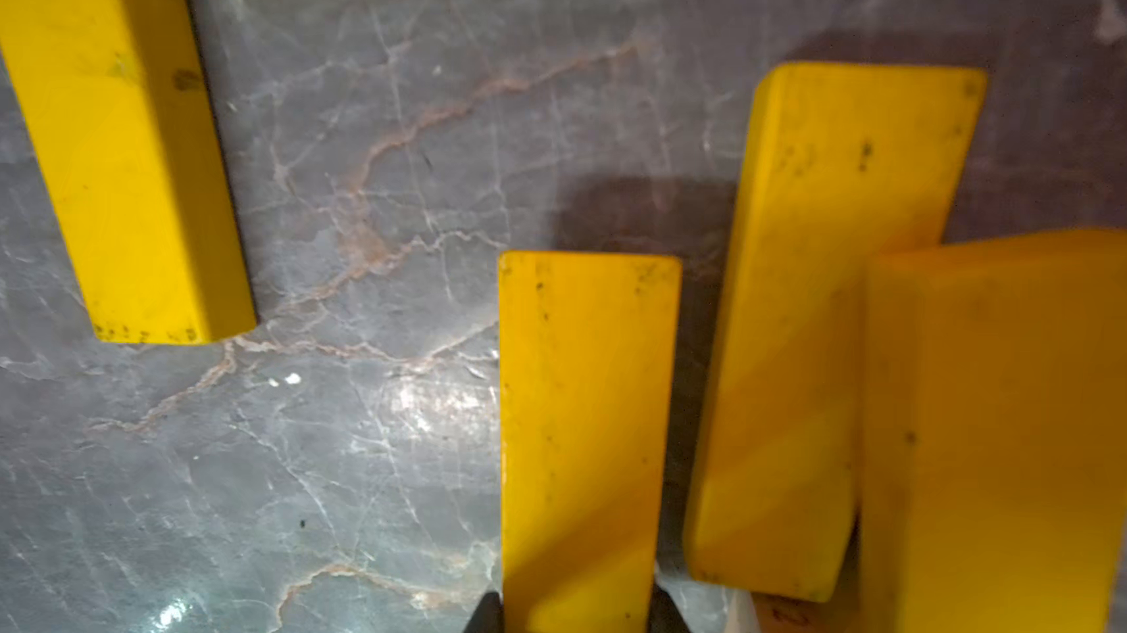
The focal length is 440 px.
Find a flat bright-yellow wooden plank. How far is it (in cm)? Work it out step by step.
Location: (578, 461)
Endpoints: (501, 481), (661, 489)
Apparent size = √((661 - 501)² + (489 - 481)²) = 160 px
Real size ≈ 2.9 cm
Distance = focal length · real size / apparent size = 440 · 2.9 / 160 = 8.0 cm
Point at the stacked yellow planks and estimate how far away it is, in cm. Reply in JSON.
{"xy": [814, 339], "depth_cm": 7.5}
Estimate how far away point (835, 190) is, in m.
0.069
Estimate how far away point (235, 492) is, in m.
0.127
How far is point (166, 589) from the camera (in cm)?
14.4
